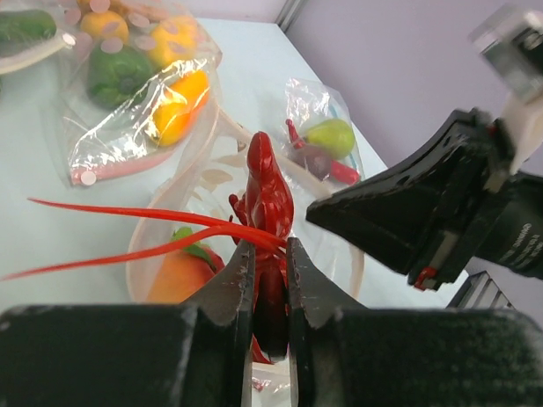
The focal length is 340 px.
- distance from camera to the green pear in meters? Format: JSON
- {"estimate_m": 0.580}
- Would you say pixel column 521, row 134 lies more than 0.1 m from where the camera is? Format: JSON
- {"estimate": true}
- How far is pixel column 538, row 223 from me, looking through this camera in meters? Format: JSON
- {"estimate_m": 0.177}
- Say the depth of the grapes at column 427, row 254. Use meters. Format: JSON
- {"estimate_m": null}
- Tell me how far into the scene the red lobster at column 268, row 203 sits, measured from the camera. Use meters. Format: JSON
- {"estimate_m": 0.140}
